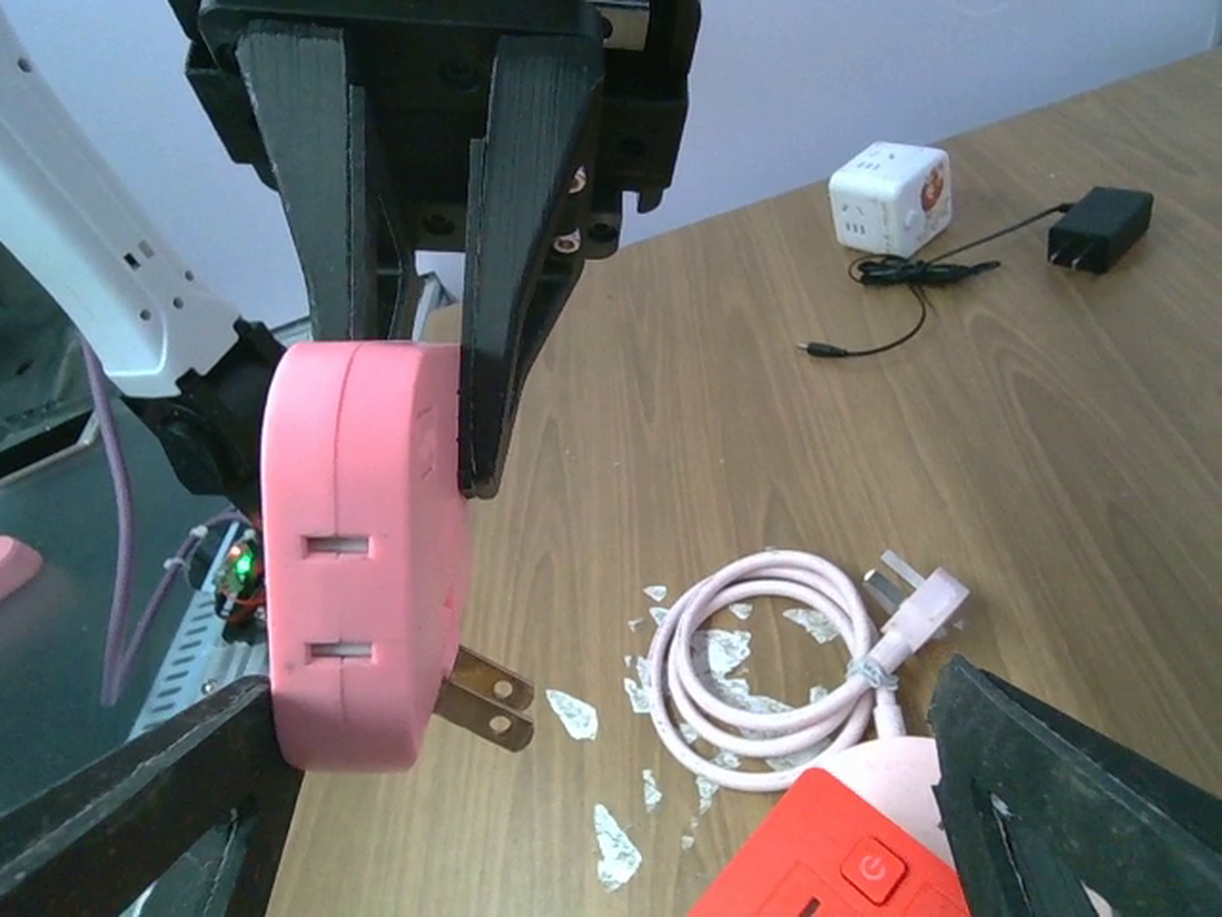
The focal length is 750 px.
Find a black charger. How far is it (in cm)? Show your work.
Position in the image: (1104, 224)
Opposite edges: (1077, 204), (1125, 253)
Span in pixels = √((1125 − 1077)² + (253 − 204)²) = 69 px
Actual span ≈ 4.0 cm
Depth = focal length × actual span ÷ span in pixels = 750 × 4.0 ÷ 69 = 43.5 cm
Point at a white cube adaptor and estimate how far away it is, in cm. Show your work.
Position in the image: (888, 195)
Opposite edges: (831, 199), (951, 199)
Span in pixels = 951 − 831 = 120 px
Actual span ≈ 8.0 cm
Depth = focal length × actual span ÷ span in pixels = 750 × 8.0 ÷ 120 = 50.0 cm
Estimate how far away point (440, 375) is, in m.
0.110
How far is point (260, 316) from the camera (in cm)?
77.4
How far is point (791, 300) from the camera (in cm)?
52.0
